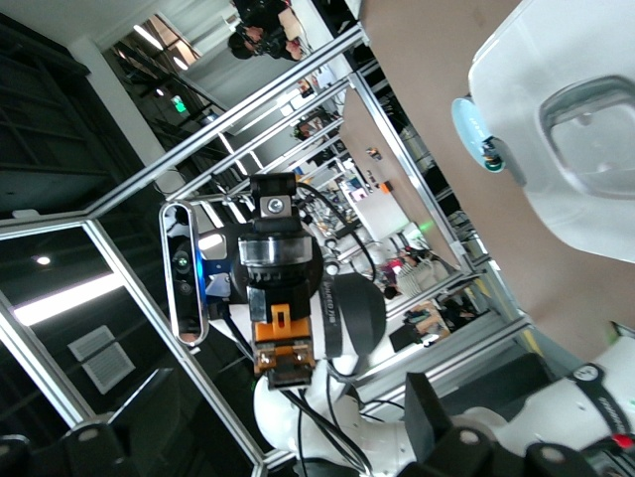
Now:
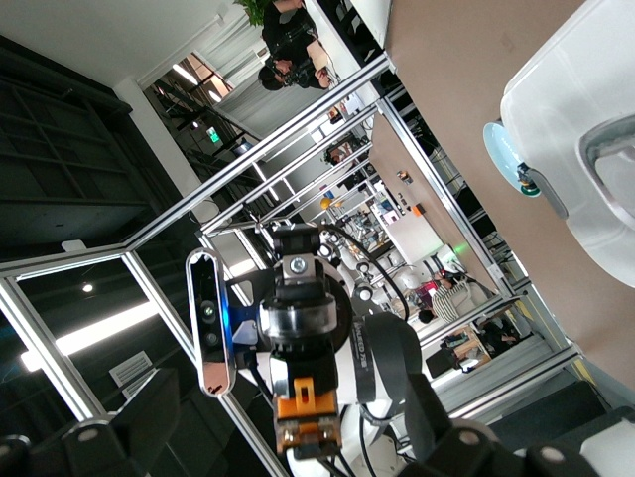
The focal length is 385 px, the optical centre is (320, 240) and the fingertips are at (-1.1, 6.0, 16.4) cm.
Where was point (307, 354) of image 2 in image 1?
[283, 283]
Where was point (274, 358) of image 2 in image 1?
[252, 287]
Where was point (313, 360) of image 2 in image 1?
[289, 287]
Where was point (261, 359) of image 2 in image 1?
[234, 310]
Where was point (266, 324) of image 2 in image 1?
[244, 256]
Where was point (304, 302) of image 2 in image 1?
[282, 233]
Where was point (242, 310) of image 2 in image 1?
[216, 263]
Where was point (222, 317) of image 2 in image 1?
[196, 268]
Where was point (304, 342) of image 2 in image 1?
[281, 271]
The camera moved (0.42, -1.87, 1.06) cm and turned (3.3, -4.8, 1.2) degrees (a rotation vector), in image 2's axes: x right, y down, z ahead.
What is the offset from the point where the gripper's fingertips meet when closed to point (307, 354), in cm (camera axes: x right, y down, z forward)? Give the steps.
In image 1: (283, 283)
Lens distortion: small
With the camera's turn undone = (283, 283) rotated by (-3.3, 4.8, -1.2) degrees = (316, 306)
Disparity in y = 306 - 354 = -48 px
Pixels from centre = 306 - 240 = 66 px
Depth = (focal length × move down - pixels from centre × move ahead) / disparity = (385 × (-1.87) - 66 × 1.06) / (-48) = (-719.95 - 69.96) / (-48) = -789.91 / (-48) = 16.5 cm
Right of the camera = (x - centre x) × depth / focal length = (307 - 320) × 16.5 / 385 = -0.6 cm
Down from the camera = (y - centre y) × depth / focal length = (354 - 240) × 16.5 / 385 = 4.9 cm
Offset = (right, down, depth) - fingertips = (-0.6, 4.9, 16.5) - (-1.1, 6.0, 16.4) = (0.5, -1.1, 0.1) cm
Between the fingers? maybe
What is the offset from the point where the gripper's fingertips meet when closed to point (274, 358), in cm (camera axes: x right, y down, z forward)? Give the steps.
In image 1: (252, 287)
Lens distortion: small
With the camera's turn undone = (252, 287) rotated by (-3.3, 4.8, -1.2) degrees = (286, 310)
Disparity in y = 310 - 358 = -48 px
Pixels from centre = 310 - 240 = 70 px
Depth = (focal length × move down - pixels from centre × move ahead) / disparity = (385 × (-1.87) - 70 × 1.06) / (-48) = (-719.95 - 74.2) / (-48) = -794.15 / (-48) = 16.5 cm
Right of the camera = (x - centre x) × depth / focal length = (274 - 320) × 16.5 / 385 = -2.0 cm
Down from the camera = (y - centre y) × depth / focal length = (358 - 240) × 16.5 / 385 = 5.1 cm
Offset = (right, down, depth) - fingertips = (-2.0, 5.1, 16.5) - (-1.1, 6.0, 16.4) = (-0.9, -0.9, 0.1) cm
Between the fingers? yes
